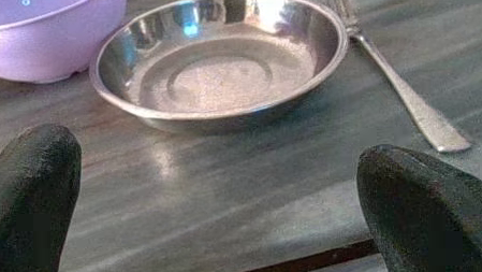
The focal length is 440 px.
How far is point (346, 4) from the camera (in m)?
0.335
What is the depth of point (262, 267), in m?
0.182
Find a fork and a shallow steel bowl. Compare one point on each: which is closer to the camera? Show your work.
Fork: pixel (432, 123), depth ≈ 21.8 cm
Shallow steel bowl: pixel (220, 62), depth ≈ 29.1 cm
Comparison: 21.8 < 29.1
Closer: fork
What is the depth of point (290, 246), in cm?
18.2
